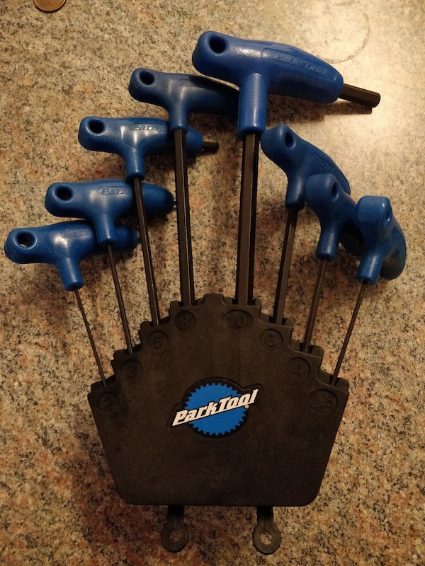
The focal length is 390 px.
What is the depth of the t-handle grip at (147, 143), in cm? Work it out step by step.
Edges: (79, 143), (203, 145)
Physical span ≈ 8.9 cm
Span in pixels = √((203 − 79)² + (145 − 143)²) = 124 px
Depth = focal length × physical span ÷ span in pixels = 390 × 8.9 ÷ 124 = 28.0 cm
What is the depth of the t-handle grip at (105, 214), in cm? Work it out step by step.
Edges: (47, 210), (174, 202)
Physical span ≈ 8.8 cm
Span in pixels = √((174 − 47)² + (210 − 202)²) = 127 px
Depth = focal length × physical span ÷ span in pixels = 390 × 8.8 ÷ 127 = 27.0 cm
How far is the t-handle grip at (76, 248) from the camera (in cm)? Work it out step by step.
Edges: (4, 244), (137, 244)
Physical span ≈ 9.0 cm
Span in pixels = 137 − 4 = 133 px
Depth = focal length × physical span ÷ span in pixels = 390 × 9.0 ÷ 133 = 26.4 cm
